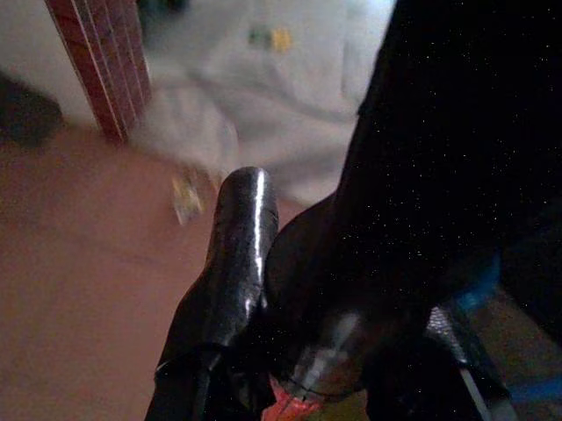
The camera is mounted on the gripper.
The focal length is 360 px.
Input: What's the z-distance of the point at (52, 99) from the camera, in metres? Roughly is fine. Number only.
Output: 0.86
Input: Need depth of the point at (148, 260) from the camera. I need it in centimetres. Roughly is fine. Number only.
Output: 83
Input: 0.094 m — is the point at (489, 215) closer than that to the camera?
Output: Yes
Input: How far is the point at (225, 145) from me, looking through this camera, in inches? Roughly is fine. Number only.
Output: 38
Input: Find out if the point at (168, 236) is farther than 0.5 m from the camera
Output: Yes
